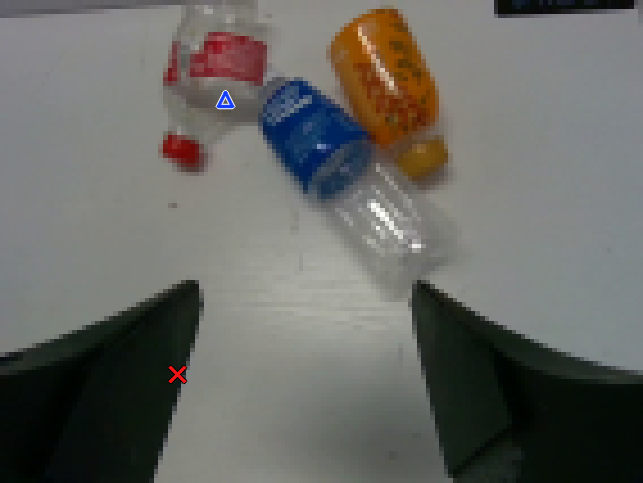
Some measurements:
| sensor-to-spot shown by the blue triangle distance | 12.7 inches |
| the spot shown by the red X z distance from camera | 4.9 inches |
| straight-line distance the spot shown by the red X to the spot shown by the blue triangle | 10.1 inches |
